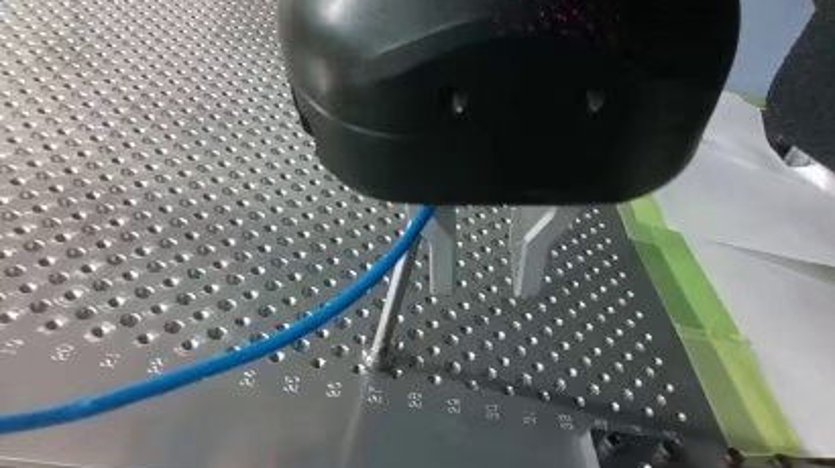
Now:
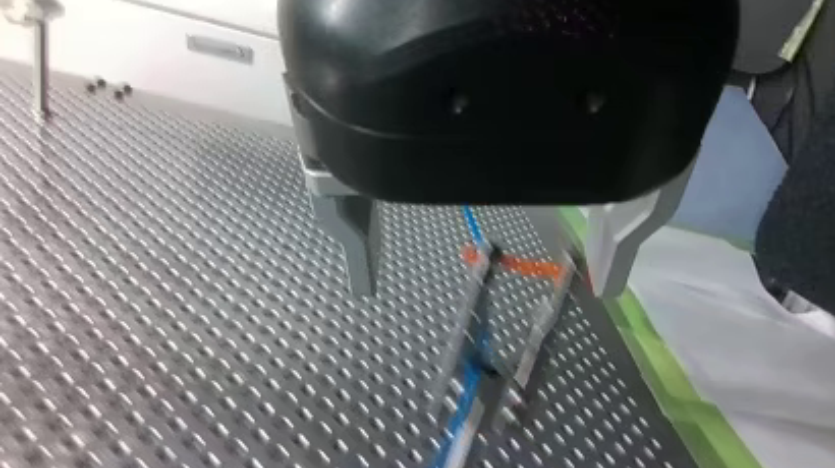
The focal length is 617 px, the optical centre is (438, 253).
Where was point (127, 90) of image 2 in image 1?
out of view
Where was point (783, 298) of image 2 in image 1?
[785, 153]
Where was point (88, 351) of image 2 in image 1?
[101, 193]
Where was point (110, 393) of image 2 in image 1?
[123, 230]
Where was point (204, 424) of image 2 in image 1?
[208, 260]
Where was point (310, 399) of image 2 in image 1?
[305, 242]
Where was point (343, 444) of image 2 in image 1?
[332, 281]
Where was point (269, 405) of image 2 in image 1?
[268, 247]
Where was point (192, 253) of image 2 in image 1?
[193, 108]
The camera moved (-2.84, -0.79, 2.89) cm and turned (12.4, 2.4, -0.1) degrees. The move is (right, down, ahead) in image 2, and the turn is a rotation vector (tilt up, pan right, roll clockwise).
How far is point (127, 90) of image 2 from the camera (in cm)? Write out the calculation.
In image 1: out of view, so can't triangulate
Estimated depth ~ 74.2 cm
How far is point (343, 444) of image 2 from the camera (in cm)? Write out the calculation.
In image 1: (332, 281)
Lens distortion: small
With the camera's turn undone = (332, 281) rotated by (-12.4, -2.4, 0.1) degrees = (301, 419)
Disparity in x = 301 - 343 = -42 px
Pixels from centre = 301 - 438 = -137 px
Depth = (focal length * move right - pixels from centre * move ahead) / disparity = (617 * (-2.84) - (-137) * 2.89) / (-42) = (-1752.28 - (-395.93)) / (-42) = -1356.35 / (-42) = 32.3 cm
